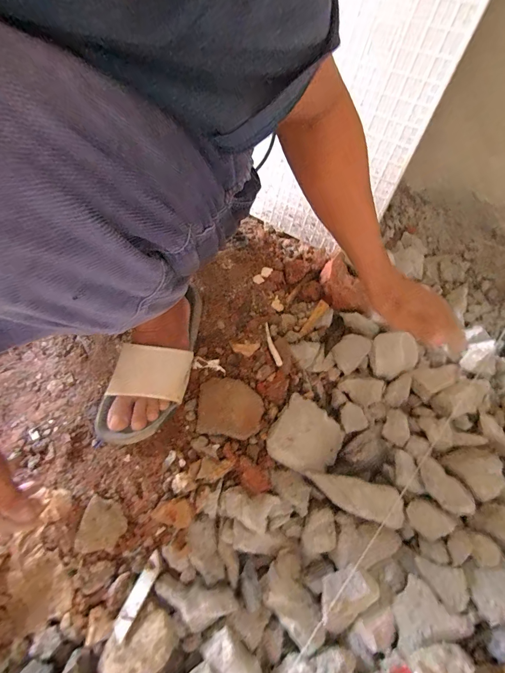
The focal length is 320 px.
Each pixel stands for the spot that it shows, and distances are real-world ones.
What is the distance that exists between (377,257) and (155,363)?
1.041 feet

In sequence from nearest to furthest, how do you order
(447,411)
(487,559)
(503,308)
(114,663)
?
(114,663) → (487,559) → (447,411) → (503,308)

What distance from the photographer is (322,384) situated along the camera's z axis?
511 mm

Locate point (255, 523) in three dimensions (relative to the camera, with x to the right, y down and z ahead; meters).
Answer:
(0.004, 0.231, 0.389)

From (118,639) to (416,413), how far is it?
0.477 m

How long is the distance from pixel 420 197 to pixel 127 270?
0.670 meters

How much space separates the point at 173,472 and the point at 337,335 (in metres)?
0.335

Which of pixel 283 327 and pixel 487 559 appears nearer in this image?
pixel 487 559

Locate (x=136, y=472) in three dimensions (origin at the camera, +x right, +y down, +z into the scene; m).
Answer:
(-0.154, 0.180, 0.419)

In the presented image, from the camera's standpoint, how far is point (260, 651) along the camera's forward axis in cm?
36.7

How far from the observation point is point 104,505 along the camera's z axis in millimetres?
401

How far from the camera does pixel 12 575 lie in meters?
0.371

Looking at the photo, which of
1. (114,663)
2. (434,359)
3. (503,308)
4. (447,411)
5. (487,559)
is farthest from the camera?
(503,308)

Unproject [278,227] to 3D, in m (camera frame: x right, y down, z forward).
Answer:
(0.054, -0.220, 0.640)

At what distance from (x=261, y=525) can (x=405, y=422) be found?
24.8 centimetres

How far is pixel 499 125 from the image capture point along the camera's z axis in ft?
1.643

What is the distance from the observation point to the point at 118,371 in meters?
0.444

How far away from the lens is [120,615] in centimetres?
35.5

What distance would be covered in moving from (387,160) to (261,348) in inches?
13.61

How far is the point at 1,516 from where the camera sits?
326mm

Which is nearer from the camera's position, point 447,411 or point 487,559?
point 487,559

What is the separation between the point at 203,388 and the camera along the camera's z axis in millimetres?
470

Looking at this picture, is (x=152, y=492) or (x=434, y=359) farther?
(x=434, y=359)
